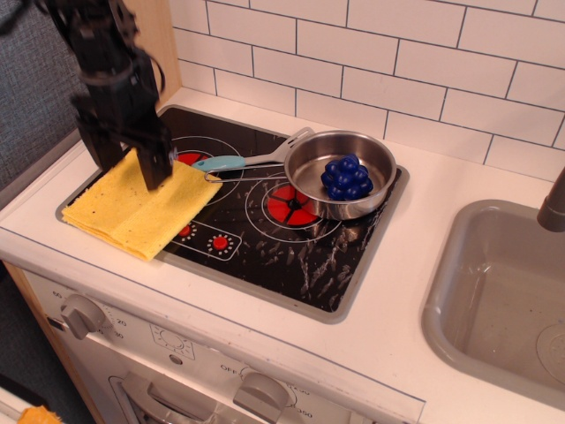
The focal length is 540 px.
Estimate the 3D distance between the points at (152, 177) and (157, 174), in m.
0.007
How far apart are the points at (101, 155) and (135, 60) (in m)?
0.105
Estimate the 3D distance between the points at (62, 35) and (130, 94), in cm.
6.3
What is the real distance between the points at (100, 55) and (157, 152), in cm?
8.5
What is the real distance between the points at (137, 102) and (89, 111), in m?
0.044
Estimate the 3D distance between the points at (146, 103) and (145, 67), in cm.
3.1
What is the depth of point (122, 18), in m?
0.373
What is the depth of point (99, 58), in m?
0.384
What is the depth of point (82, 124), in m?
0.451
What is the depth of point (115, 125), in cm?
42.6
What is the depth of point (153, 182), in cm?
45.3
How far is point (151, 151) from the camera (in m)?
0.427
